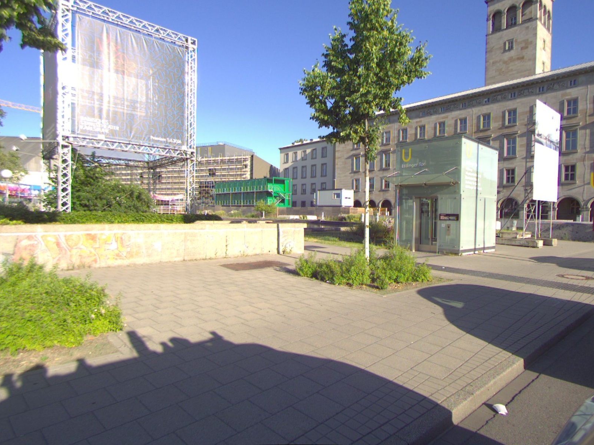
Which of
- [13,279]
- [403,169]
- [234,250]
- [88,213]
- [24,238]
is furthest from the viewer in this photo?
[403,169]

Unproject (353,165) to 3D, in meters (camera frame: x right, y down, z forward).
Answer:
(11.50, -11.10, 74.79)

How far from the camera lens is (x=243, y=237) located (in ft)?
34.9

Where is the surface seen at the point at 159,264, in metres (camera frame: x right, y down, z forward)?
(-3.18, 0.94, 8.60)

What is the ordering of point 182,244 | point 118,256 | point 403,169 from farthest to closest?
point 403,169 → point 182,244 → point 118,256

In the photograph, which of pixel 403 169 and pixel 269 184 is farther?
pixel 269 184

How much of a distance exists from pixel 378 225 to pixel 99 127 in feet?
44.0

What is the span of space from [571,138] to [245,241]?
5836 centimetres

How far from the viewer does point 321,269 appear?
7822 millimetres

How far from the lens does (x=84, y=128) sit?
13.7 m

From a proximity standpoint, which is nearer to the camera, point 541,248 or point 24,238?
point 24,238

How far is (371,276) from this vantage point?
7703 mm

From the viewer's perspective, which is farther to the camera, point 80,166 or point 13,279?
point 80,166

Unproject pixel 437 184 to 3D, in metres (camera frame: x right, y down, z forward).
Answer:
(5.34, -1.41, 13.89)

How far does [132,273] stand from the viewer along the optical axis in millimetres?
7477

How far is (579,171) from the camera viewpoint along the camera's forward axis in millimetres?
46611

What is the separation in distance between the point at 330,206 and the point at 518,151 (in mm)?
28619

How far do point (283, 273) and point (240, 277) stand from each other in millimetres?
1075

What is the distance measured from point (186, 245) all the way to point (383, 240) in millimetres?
11052

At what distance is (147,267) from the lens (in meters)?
8.30

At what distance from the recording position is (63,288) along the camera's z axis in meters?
5.95

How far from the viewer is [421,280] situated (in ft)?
25.9

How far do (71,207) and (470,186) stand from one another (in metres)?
15.6
